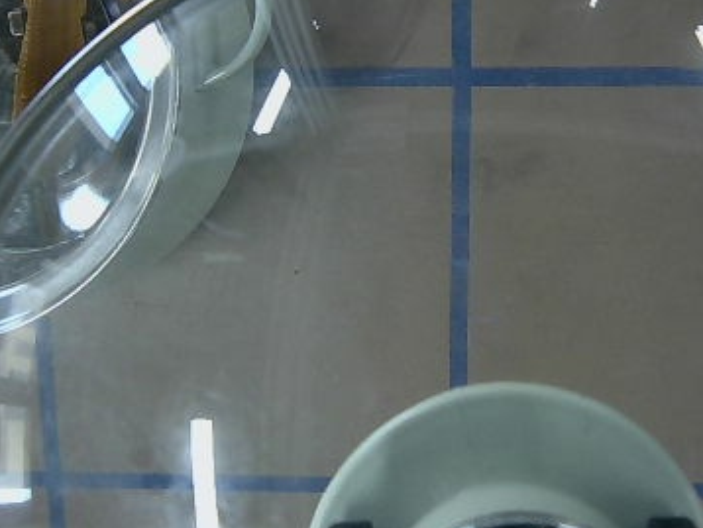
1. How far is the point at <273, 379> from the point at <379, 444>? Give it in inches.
approximately 13 in
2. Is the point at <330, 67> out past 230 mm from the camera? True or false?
true
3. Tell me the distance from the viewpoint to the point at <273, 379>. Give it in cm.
approximately 47 cm
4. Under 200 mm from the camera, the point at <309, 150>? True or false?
false
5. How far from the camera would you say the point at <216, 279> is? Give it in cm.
approximately 45 cm
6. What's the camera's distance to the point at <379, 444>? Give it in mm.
approximately 154 mm
